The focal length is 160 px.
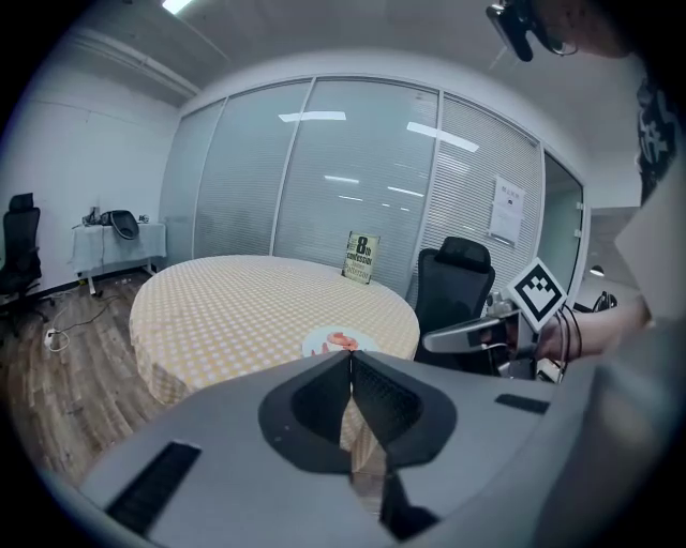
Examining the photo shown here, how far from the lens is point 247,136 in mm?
1101

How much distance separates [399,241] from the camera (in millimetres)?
1103

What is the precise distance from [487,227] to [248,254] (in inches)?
77.69

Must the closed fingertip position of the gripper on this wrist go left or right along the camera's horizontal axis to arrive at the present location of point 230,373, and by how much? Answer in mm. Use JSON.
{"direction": "left", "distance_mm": 176}

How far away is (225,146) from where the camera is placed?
1142 millimetres

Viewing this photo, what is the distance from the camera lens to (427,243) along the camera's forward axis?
1.074 meters

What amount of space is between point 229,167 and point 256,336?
1718 mm

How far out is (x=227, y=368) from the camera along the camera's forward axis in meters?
0.190

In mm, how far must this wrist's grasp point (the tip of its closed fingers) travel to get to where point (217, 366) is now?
233

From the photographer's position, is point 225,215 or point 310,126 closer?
point 310,126

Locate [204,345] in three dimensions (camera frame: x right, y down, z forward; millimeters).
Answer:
(-245, 125, 213)

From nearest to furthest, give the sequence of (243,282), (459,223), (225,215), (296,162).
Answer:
(243,282)
(459,223)
(296,162)
(225,215)

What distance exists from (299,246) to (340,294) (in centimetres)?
75.9

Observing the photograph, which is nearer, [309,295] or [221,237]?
[309,295]

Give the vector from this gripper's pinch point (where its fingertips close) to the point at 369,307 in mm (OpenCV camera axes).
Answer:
(72, 64, 427)

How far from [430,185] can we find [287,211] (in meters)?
1.081

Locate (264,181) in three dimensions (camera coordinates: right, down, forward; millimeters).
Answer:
(-680, -769, 1159)

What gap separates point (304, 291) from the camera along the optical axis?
56.2 centimetres

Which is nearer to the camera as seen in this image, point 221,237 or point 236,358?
point 236,358

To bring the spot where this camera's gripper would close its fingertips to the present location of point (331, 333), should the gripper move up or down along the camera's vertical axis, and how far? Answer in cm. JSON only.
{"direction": "down", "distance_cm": 7.7}

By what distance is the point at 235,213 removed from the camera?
124.9 cm

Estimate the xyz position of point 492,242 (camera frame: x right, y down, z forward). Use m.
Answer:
(1.135, -0.239, 0.986)

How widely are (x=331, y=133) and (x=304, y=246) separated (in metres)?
0.928

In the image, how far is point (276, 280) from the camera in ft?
1.979

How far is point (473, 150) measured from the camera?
0.873 m

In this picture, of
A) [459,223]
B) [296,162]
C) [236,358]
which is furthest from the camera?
[296,162]

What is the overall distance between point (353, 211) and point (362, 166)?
345 millimetres
